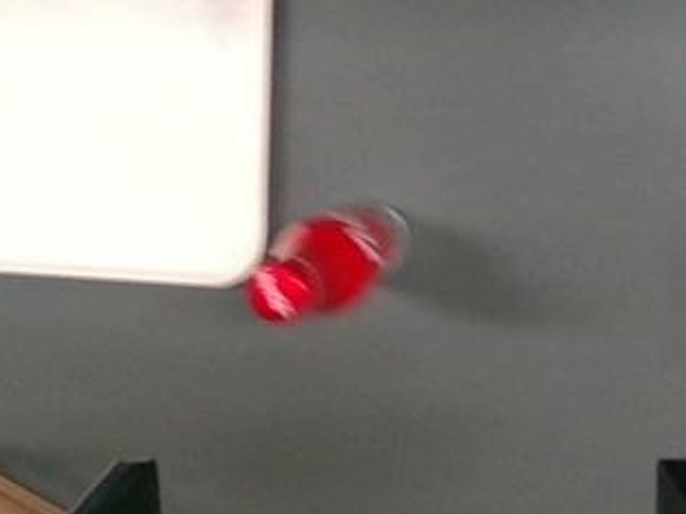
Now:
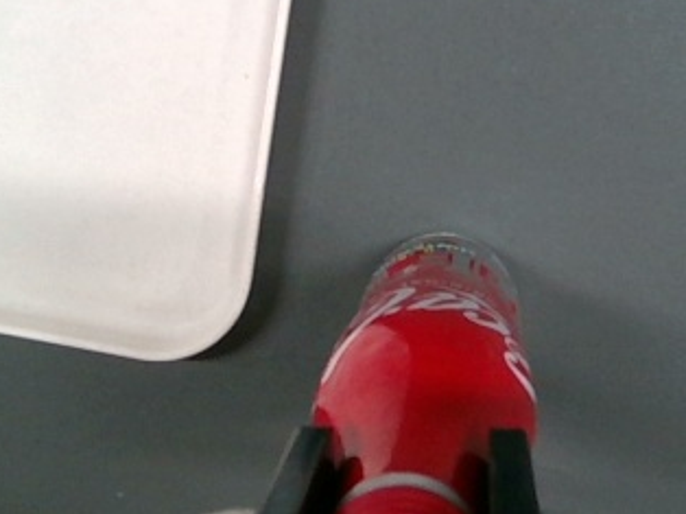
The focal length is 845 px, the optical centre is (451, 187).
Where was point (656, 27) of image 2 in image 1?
[459, 78]
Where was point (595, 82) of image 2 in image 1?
[431, 110]
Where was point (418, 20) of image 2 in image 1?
[335, 91]
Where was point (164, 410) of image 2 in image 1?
[228, 315]
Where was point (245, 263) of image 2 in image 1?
[261, 229]
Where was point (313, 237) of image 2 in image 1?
[295, 211]
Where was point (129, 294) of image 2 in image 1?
[203, 253]
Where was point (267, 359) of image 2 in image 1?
hidden
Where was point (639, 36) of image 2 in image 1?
[450, 83]
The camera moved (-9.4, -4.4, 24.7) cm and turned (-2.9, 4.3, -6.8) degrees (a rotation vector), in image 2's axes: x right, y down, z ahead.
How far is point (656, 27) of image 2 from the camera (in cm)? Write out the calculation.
Match in image 1: (459, 78)
Lens distortion: small
Corrected for the turn = (459, 78) rotated by (2.9, -4.3, 6.8) degrees = (411, 32)
Parallax in x = 411 − 656 = -245 px
Pixels from centre = 411 − 451 = -40 px
Depth = (focal length × move right − pixels from centre × move ahead) ÷ parallax = (845 × (-9.4) − (-40) × 24.7) ÷ (-245) = (-7943 − (-988)) ÷ (-245) = -6955 ÷ (-245) = 28.4 cm
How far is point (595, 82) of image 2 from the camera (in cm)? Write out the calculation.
Match in image 1: (431, 110)
Lens distortion: small
Corrected for the turn = (431, 110) rotated by (2.9, -4.3, 6.8) degrees = (379, 61)
Parallax in x = 379 − 595 = -216 px
Pixels from centre = 379 − 451 = -72 px
Depth = (focal length × move right − pixels from centre × move ahead) ÷ parallax = (845 × (-9.4) − (-72) × 24.7) ÷ (-216) = (-7943 − (-1778.4)) ÷ (-216) = -6164.6 ÷ (-216) = 28.5 cm
